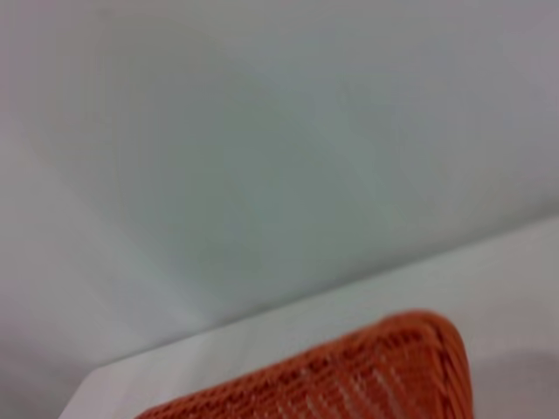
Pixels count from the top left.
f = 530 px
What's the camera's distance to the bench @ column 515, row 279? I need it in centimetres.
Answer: The camera is 36.0 centimetres from the bench @ column 515, row 279.
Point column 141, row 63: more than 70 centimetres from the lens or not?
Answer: no
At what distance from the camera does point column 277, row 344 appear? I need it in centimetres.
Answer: I'd estimate 51.8 centimetres.
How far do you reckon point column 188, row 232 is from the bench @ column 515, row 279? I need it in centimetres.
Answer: Best guess: 29.9 centimetres.
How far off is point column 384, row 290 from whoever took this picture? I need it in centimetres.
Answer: 45.3 centimetres, roughly.
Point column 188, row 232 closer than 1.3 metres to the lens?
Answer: yes
